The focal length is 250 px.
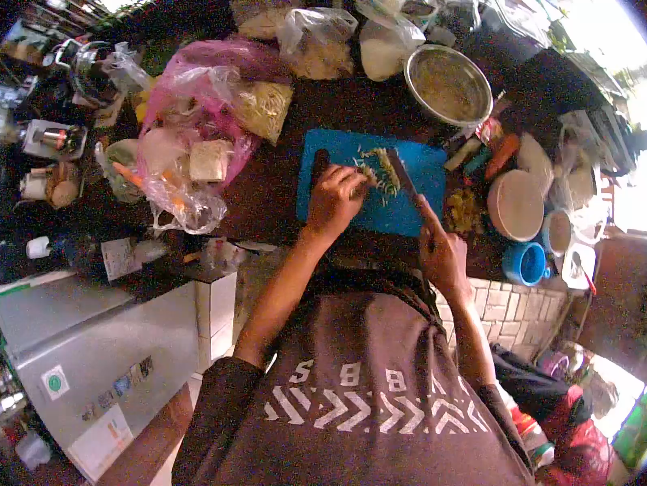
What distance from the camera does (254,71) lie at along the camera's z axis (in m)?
0.421

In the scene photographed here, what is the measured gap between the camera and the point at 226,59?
40.8 centimetres

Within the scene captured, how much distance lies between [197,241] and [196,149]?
0.726 metres

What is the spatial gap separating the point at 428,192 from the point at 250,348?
0.426 metres

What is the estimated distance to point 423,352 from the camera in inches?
11.59

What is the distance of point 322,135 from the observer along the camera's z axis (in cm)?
45.3

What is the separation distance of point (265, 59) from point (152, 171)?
342 mm

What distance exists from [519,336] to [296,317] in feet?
7.737

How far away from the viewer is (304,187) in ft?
1.509

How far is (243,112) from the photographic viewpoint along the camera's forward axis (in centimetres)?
43.3

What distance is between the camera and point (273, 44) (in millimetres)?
420

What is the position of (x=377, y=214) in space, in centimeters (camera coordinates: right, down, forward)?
(10.1, -5.3, 45.8)

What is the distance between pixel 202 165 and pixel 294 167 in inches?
7.46

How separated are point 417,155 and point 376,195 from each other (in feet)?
0.416

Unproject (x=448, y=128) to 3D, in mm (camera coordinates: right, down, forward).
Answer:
(272, -249, 450)

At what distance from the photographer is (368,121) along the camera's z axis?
0.454 m

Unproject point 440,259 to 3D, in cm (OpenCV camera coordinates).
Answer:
(20.0, 2.7, 39.3)

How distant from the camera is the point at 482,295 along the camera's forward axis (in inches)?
59.85
